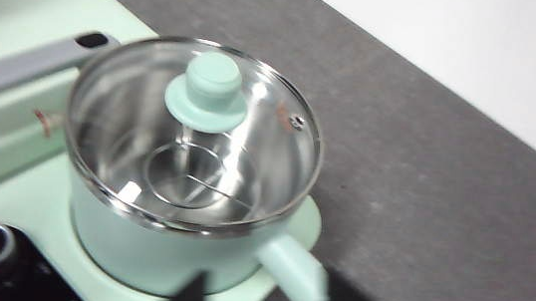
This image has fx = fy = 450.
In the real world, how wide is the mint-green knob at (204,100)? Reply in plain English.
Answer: The width of the mint-green knob at (204,100) is 1.7 inches.
